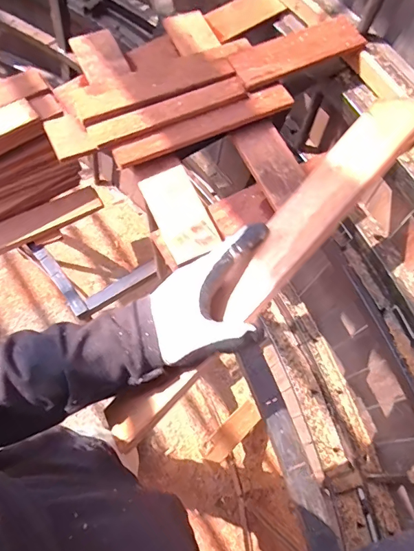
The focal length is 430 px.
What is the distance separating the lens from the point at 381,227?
818 mm

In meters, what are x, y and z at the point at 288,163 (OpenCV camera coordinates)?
(0.116, -0.160, 0.611)

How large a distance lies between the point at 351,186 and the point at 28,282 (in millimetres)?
1292

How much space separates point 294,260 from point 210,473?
993mm

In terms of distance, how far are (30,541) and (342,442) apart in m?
0.946

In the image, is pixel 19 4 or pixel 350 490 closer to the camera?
pixel 350 490

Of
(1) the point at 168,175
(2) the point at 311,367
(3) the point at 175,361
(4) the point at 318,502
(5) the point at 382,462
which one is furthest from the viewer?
(2) the point at 311,367

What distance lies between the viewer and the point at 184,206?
56.8 cm

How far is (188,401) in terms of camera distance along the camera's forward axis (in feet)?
4.197

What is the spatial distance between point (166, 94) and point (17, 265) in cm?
104.7

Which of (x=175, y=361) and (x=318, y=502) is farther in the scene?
(x=318, y=502)

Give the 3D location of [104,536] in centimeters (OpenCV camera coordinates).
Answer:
(-6.6, 16.8, 27.6)

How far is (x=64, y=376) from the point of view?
1.167 feet

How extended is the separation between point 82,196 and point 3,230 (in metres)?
0.188

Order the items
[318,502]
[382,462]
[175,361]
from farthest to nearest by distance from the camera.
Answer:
[382,462]
[318,502]
[175,361]

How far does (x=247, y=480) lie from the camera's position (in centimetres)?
120.2

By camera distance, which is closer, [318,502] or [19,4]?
[318,502]

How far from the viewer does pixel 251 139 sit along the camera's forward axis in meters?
0.618

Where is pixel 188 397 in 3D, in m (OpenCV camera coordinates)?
(-0.056, 0.364, 1.282)

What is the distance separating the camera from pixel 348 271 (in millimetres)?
836

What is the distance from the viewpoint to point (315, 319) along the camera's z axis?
1.081m

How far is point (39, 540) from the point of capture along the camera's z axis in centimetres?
20.6

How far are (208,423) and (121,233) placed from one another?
716 mm
